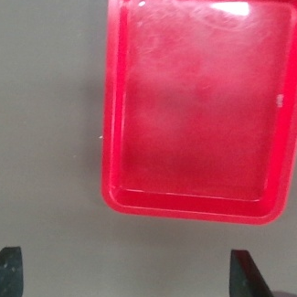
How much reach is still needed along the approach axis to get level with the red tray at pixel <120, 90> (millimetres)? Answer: approx. 336 mm
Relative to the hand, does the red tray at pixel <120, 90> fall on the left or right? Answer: left
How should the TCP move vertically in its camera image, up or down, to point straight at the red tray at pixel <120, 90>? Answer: up
